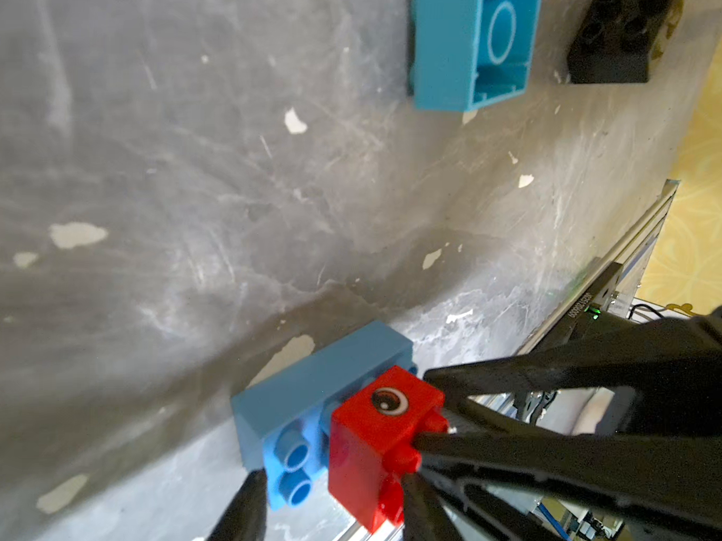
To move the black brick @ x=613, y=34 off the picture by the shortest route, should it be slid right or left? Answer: right
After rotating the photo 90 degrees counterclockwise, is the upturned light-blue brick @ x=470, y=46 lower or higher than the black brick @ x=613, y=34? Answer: lower
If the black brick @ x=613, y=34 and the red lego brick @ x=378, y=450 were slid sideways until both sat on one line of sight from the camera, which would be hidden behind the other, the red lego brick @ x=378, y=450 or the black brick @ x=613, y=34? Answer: the black brick
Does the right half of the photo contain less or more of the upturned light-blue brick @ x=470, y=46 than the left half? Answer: more
